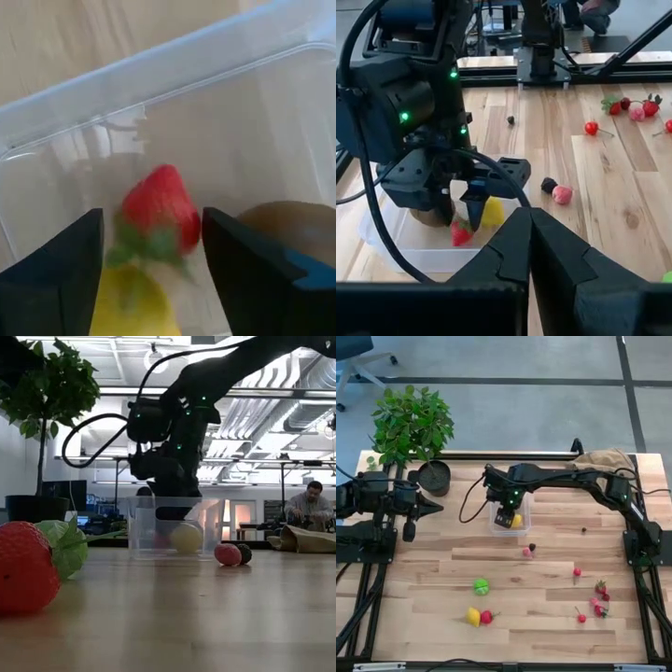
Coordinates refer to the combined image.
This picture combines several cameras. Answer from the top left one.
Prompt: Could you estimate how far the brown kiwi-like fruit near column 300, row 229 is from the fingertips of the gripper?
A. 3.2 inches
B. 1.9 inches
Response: B.

